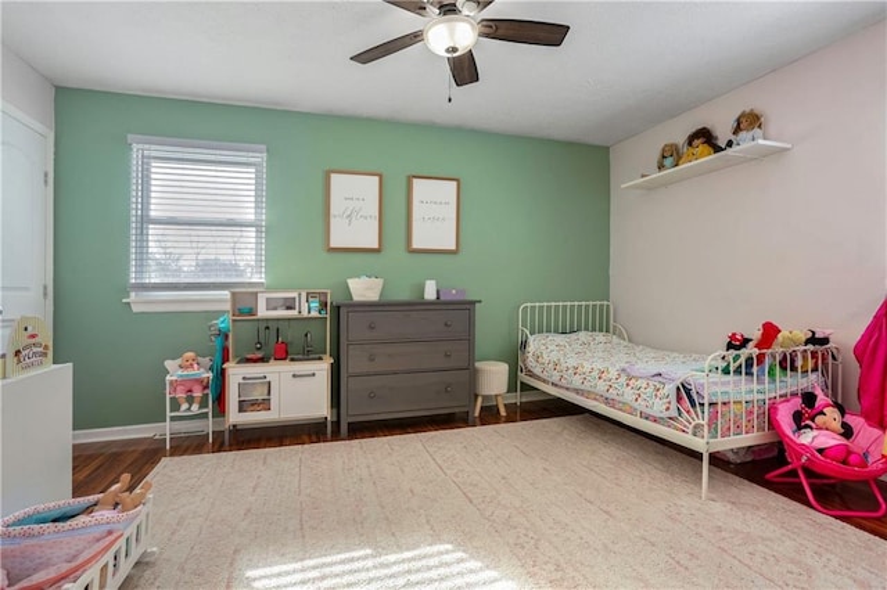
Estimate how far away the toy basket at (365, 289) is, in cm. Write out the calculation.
Opposite edges: (346, 281), (384, 282)
Real span ≈ 33.4 cm
Apparent span = √((384 − 346)² + (282 − 281)²) = 38 px
Focal length ≈ 440 px
Depth = focal length × real span / apparent span = 440 × 33.4 / 38 = 386.7 cm
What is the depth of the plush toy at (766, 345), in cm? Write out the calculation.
Opposite edges: (777, 325), (756, 364)
Real span ≈ 30.2 cm
Apparent span = √((777 − 756)² + (364 − 325)²) = 44 px
Depth = focal length × real span / apparent span = 440 × 30.2 / 44 = 302.0 cm
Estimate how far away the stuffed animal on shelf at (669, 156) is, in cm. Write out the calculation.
Opposite edges: (673, 142), (664, 170)
Real span ≈ 27.2 cm
Apparent span = √((673 − 664)² + (170 − 142)²) = 29 px
Depth = focal length × real span / apparent span = 440 × 27.2 / 29 = 412.7 cm
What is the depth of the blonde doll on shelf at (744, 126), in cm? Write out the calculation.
Opposite edges: (725, 148), (761, 114)
Real span ≈ 37.3 cm
Apparent span = √((761 − 725)² + (148 − 114)²) = 50 px
Depth = focal length × real span / apparent span = 440 × 37.3 / 50 = 328.2 cm
